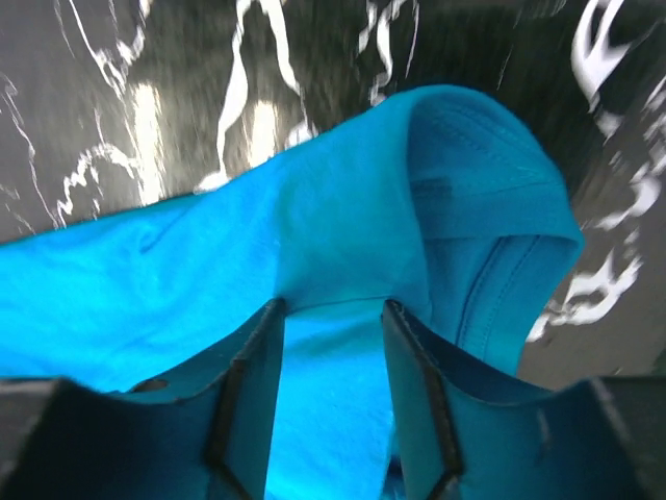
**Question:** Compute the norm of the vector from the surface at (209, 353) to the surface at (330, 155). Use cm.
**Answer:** 7 centimeters

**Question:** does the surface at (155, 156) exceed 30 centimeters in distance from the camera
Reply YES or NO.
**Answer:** NO

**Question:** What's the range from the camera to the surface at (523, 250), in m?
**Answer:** 0.13 meters

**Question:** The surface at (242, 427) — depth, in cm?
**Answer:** 9 centimeters

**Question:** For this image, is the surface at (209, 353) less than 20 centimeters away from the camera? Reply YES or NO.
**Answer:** YES

